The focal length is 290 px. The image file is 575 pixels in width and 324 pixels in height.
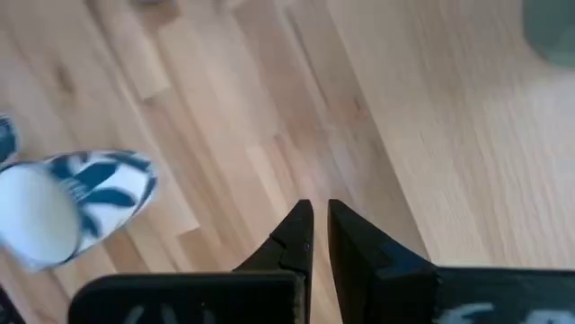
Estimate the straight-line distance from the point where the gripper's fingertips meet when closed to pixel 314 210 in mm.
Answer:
181

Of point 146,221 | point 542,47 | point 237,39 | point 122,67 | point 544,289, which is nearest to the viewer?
point 544,289

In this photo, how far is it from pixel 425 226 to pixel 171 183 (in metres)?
0.250

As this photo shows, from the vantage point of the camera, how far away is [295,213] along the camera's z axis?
0.089 metres

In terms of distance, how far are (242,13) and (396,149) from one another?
0.591 feet

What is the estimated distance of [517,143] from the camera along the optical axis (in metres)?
0.202

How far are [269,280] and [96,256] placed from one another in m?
0.408

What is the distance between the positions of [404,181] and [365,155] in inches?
2.11

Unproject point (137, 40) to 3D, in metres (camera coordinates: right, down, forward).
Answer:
(-0.153, -0.119, 0.284)

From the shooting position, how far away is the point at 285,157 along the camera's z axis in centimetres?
28.2

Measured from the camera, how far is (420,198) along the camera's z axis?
22.2 cm

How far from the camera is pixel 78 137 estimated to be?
32.0 cm

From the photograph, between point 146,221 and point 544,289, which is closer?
point 544,289

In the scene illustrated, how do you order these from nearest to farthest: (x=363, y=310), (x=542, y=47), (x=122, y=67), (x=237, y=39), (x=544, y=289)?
(x=544, y=289)
(x=363, y=310)
(x=542, y=47)
(x=237, y=39)
(x=122, y=67)

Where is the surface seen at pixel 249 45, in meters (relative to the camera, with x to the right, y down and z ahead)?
(-0.040, -0.107, 0.266)

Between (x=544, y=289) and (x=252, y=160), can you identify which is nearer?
(x=544, y=289)

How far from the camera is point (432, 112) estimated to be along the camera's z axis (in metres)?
0.208

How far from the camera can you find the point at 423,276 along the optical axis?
47 millimetres

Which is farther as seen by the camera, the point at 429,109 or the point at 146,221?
the point at 146,221

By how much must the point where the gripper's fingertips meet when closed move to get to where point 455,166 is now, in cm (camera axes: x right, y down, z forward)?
(10.9, -1.6, 10.4)

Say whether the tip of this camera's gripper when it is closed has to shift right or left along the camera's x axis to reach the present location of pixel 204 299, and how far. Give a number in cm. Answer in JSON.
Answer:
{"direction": "left", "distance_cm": 2.1}

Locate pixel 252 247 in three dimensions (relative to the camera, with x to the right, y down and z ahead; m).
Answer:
(-0.044, 0.090, 0.310)

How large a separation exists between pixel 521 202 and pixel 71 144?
433 mm

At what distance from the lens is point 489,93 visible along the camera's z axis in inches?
7.82

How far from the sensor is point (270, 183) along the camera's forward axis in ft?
0.953

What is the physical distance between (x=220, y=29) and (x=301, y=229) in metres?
0.246

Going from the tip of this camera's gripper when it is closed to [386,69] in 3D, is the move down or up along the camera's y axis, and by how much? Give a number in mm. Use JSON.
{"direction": "up", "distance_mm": 85}
